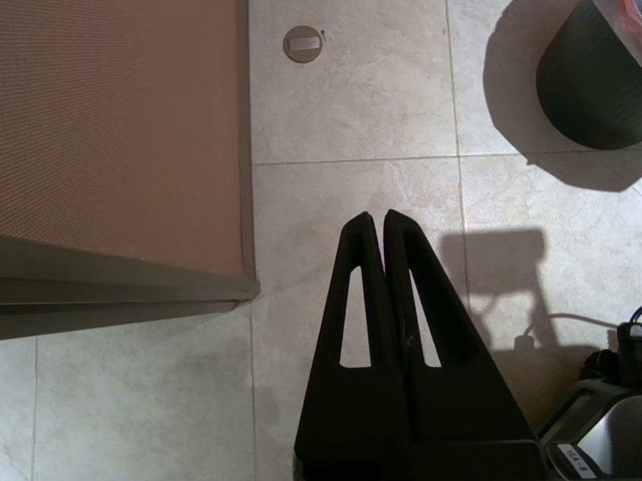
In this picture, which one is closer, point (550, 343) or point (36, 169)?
point (36, 169)

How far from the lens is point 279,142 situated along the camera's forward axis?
0.68 meters

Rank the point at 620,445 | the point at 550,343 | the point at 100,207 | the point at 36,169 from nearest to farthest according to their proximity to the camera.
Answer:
the point at 36,169
the point at 100,207
the point at 620,445
the point at 550,343

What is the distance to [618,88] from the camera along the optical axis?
20.44 inches

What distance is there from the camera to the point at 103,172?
283 mm

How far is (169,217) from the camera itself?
372mm

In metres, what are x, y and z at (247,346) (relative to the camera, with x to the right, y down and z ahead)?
(-0.103, 0.148, 0.648)

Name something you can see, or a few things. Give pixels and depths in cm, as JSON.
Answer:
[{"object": "bin", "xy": [601, 104], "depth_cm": 55.9}]

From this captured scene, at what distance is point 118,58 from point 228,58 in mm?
284

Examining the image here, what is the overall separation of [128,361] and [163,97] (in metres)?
0.42

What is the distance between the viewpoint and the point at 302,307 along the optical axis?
65.3 cm

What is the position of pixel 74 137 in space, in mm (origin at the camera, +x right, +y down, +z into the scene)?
(-136, -57, 261)

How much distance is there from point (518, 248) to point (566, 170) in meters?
0.14

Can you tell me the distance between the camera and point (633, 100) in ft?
1.71

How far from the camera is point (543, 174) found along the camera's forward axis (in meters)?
0.66

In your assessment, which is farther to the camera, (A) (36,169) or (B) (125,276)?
(B) (125,276)

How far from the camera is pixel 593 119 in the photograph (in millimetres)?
593

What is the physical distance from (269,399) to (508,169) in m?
0.47
